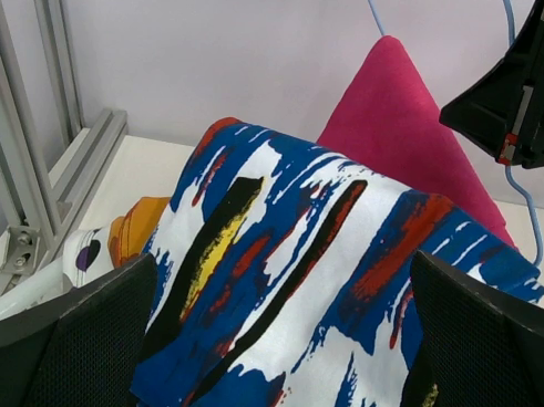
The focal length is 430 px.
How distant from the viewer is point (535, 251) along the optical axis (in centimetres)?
69.9

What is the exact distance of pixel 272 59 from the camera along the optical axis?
2.157 feet

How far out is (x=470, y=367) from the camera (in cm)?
9.8

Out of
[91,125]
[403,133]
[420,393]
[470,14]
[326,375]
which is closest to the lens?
[420,393]

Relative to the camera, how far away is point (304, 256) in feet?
0.90

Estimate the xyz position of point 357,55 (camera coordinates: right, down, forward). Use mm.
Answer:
(127, -220, 642)

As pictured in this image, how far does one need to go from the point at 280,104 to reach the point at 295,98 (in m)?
0.03

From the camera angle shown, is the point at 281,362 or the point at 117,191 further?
the point at 117,191

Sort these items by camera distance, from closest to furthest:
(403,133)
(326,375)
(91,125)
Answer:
(326,375)
(403,133)
(91,125)

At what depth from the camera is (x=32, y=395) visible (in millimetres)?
77

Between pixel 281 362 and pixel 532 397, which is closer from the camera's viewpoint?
pixel 532 397

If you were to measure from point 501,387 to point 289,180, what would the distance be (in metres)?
0.21

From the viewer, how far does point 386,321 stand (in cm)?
23.7

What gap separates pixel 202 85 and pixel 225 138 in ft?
1.39

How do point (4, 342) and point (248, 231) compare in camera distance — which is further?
point (248, 231)

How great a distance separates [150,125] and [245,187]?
0.52 m

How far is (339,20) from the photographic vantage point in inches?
24.04

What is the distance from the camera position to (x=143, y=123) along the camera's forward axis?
0.76 meters

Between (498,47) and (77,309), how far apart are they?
68.7 cm

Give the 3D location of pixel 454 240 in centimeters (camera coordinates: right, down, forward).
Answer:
(10.5, 2.1, 24.3)

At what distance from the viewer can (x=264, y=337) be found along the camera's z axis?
0.28 m

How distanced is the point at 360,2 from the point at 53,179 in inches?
20.19

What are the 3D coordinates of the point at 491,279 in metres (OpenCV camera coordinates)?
(0.117, 0.041, 0.225)
